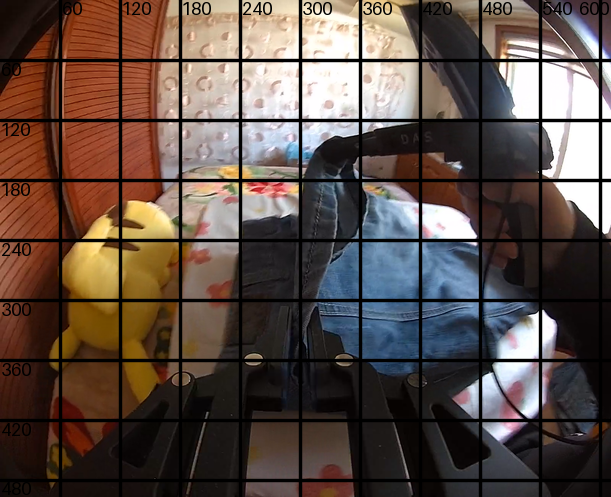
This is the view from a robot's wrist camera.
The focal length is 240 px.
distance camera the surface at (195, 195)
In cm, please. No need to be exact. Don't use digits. Ninety-three centimetres
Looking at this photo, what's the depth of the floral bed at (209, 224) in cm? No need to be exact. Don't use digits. Thirty-six centimetres
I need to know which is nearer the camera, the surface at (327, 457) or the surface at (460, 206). The surface at (327, 457)
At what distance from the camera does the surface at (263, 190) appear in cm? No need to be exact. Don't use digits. One hundred fifteen centimetres
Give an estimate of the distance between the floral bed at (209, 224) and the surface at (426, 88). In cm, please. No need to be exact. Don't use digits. Two hundred fifty-five centimetres
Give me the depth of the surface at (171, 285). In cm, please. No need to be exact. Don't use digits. Fifty-three centimetres
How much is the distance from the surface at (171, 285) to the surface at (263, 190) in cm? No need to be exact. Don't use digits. Seventy-five centimetres
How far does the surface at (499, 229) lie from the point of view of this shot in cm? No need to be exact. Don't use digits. Twelve centimetres
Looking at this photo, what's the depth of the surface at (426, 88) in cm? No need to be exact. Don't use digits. One hundred sixty-nine centimetres
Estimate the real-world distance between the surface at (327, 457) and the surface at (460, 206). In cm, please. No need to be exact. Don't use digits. One hundred eighty-three centimetres
